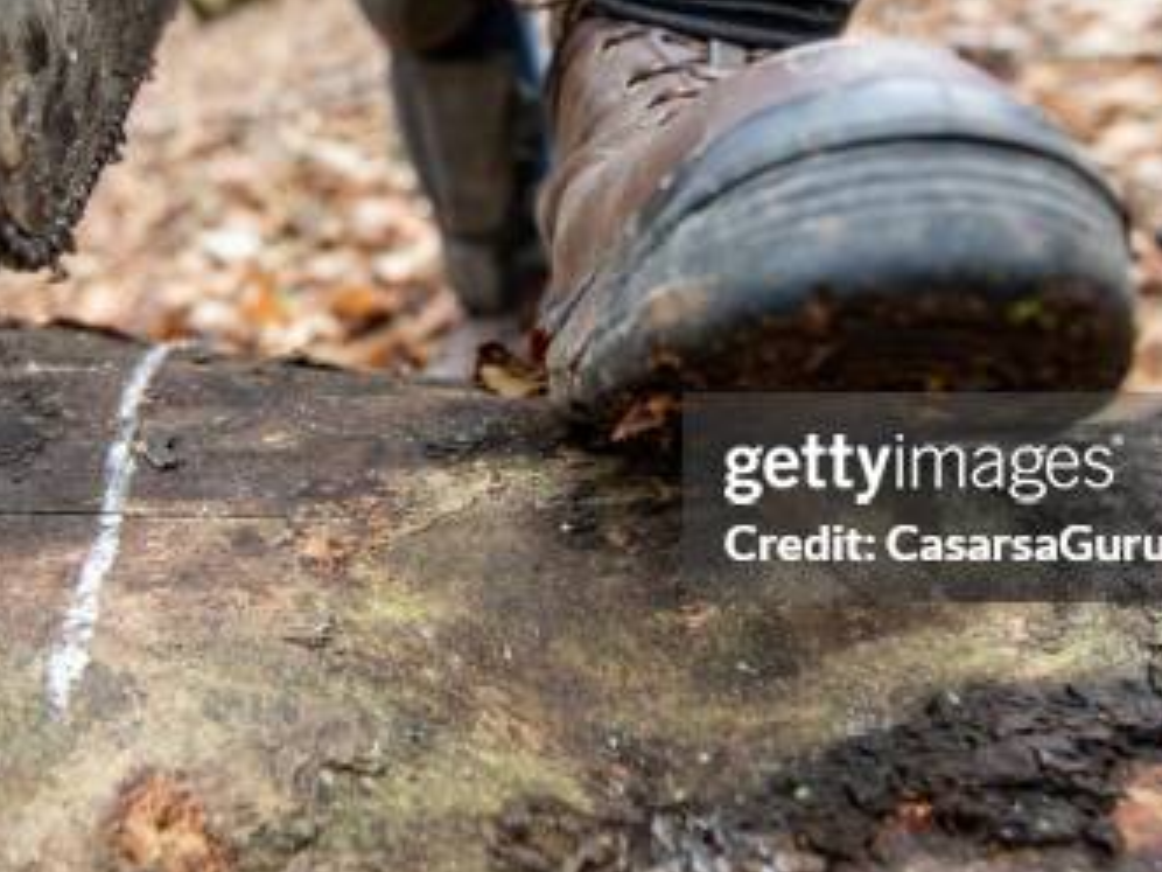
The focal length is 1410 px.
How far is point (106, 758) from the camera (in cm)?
29.9
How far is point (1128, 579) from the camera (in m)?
0.347
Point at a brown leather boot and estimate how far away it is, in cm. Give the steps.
Position in the image: (813, 222)
Edges: (547, 180), (1128, 271)
Size in pixels = √((1128 - 547)² + (271 - 180)²) = 588 px
Real size ≈ 12.6 cm
Depth = focal length · real size / size in pixels = 1410 · 12.6 / 588 = 30.2 cm
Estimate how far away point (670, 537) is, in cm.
36.0
